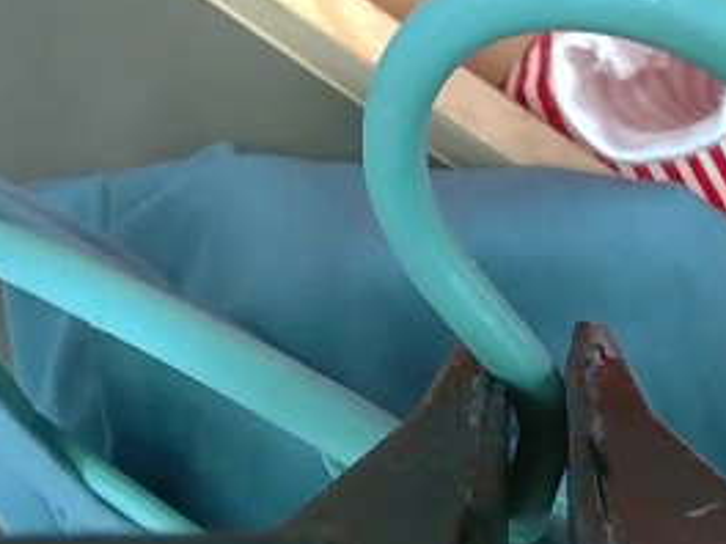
<question>In this picture, how far from the camera is the spot at pixel (614,240)? Use inches. Round it. Tell me briefly.</question>
<answer>From the viewpoint of this photo, the spot at pixel (614,240) is 12 in away.</answer>
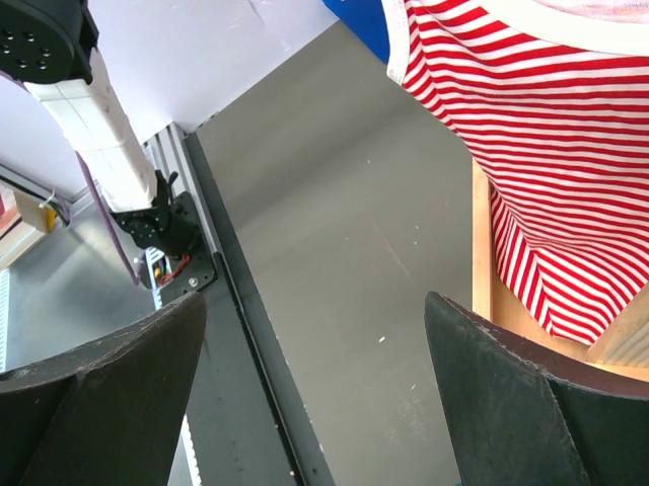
<question>In this picture, how far from the camera is the spot at pixel (71,160)? Use inches. Round it. Tell me briefly.</question>
<answer>From the viewpoint of this photo, the spot at pixel (71,160) is 31 in away.</answer>
